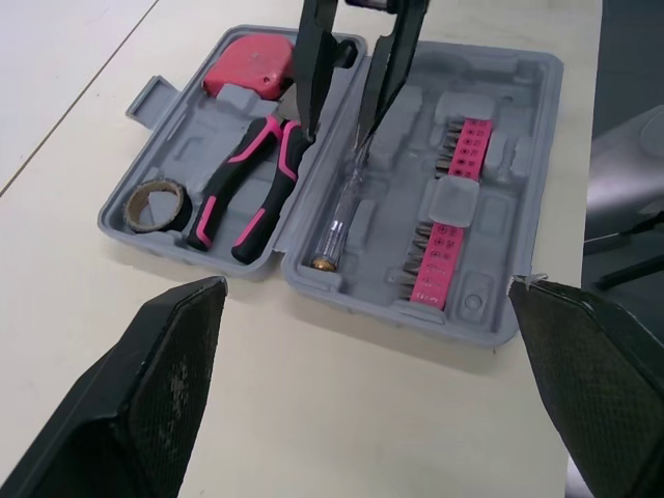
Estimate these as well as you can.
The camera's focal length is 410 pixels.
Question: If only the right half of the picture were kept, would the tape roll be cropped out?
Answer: yes

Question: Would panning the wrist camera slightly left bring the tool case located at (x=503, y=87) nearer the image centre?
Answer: no

